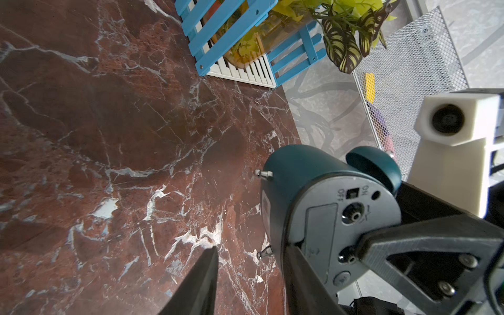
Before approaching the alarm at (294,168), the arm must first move 0.026 meters to the right and 0.035 meters up.
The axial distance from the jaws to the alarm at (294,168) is 0.028 meters.
